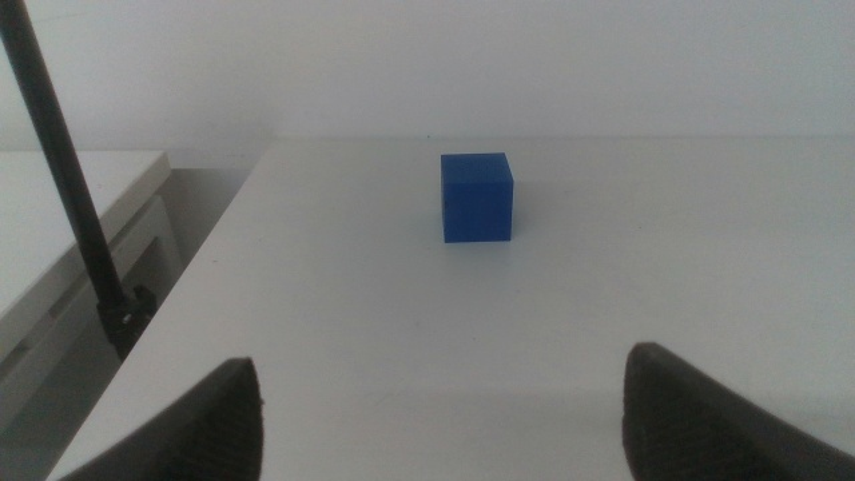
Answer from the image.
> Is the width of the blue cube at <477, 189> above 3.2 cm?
Yes.
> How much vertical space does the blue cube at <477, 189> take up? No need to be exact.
5 cm.
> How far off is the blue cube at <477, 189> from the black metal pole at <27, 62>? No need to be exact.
31 cm.
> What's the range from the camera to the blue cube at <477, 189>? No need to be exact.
43 cm.
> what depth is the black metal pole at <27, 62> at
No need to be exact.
39 cm.
